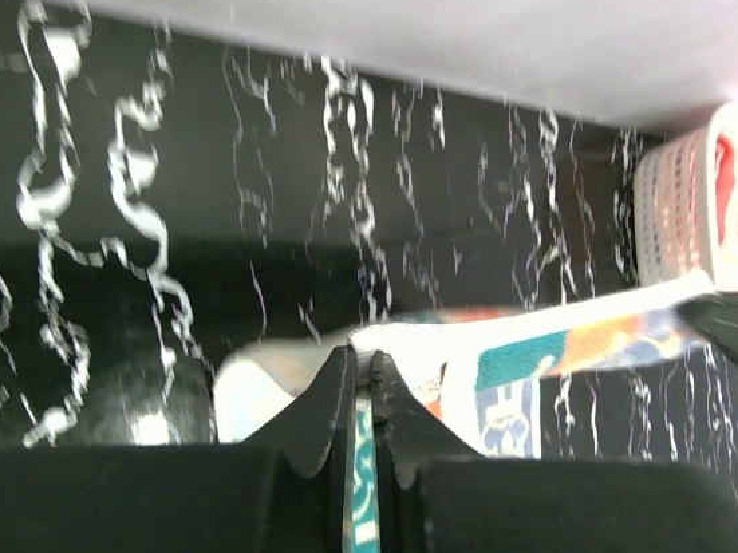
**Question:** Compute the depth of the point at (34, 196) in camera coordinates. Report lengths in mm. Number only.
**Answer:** 239

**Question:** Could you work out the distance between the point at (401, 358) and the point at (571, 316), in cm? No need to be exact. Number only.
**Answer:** 11

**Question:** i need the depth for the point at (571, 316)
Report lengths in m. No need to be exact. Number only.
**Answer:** 0.23

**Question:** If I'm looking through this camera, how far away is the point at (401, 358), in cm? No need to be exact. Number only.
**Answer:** 16

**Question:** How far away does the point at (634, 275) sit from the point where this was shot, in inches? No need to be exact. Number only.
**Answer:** 21

